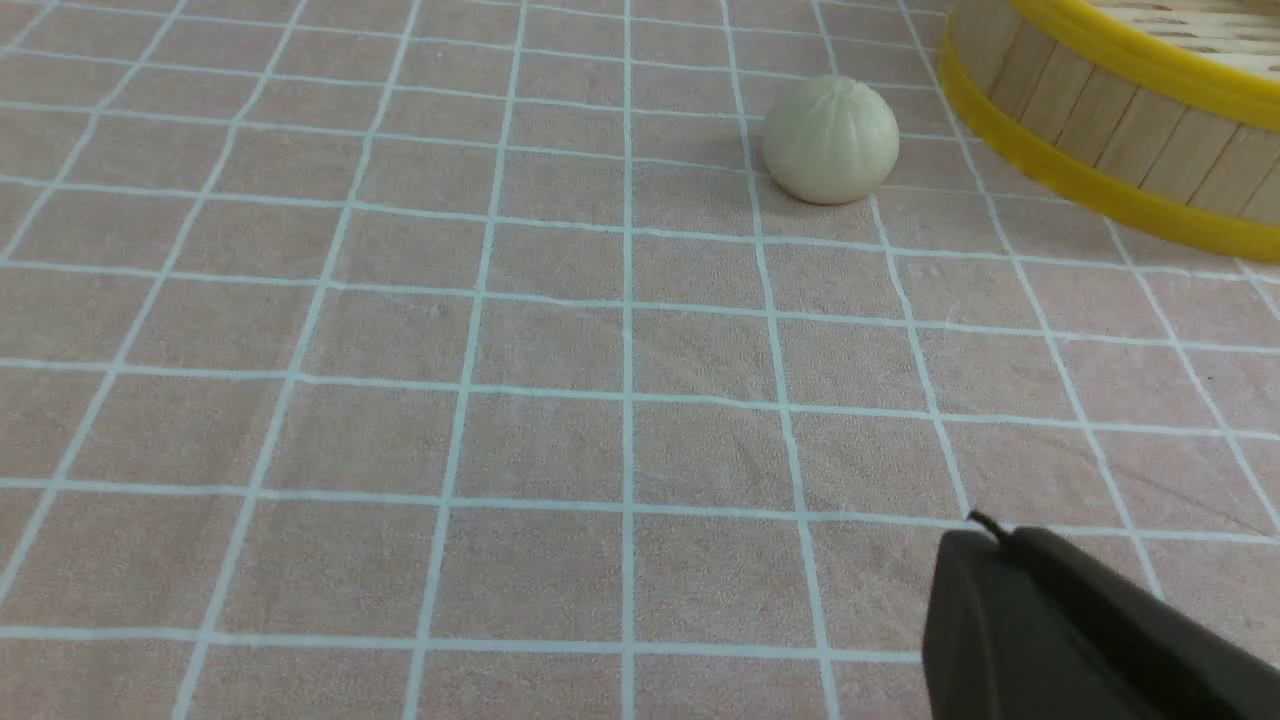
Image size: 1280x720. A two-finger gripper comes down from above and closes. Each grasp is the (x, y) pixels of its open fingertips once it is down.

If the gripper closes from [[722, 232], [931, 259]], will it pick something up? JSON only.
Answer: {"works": false, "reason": "misses"}

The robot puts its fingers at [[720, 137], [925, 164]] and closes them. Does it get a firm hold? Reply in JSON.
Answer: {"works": true}

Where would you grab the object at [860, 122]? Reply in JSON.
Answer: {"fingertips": [[729, 154], [917, 173]]}

